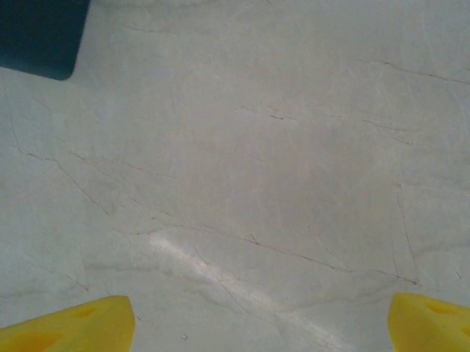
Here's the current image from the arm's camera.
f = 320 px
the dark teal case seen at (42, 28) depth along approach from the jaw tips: 16 centimeters
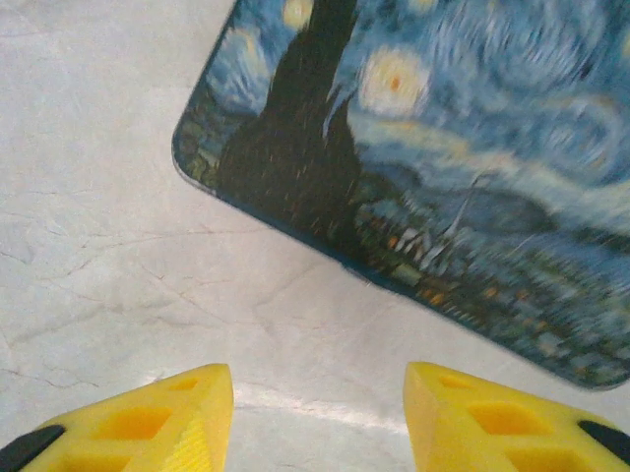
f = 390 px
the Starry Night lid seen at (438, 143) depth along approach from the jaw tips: 6 centimeters
